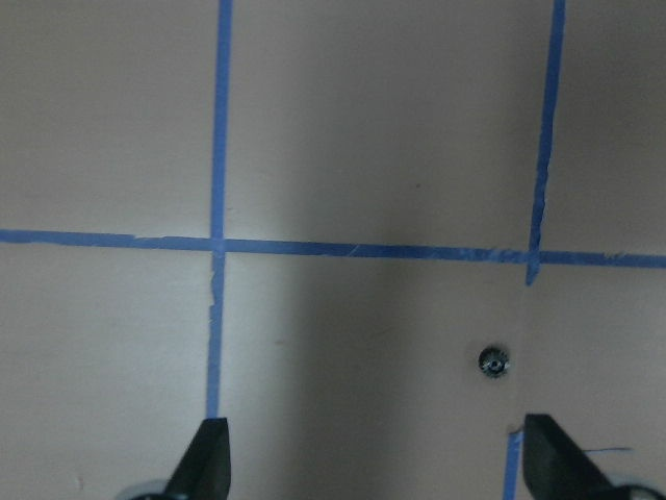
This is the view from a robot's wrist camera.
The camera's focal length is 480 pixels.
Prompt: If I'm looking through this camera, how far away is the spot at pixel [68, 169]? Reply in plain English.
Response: The spot at pixel [68, 169] has a depth from the camera of 34.5 centimetres.

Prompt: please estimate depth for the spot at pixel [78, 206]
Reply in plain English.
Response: The camera sees the spot at pixel [78, 206] at a depth of 34.8 centimetres.

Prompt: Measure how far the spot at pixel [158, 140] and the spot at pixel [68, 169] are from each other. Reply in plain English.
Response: The Euclidean distance from the spot at pixel [158, 140] to the spot at pixel [68, 169] measures 6.9 centimetres.

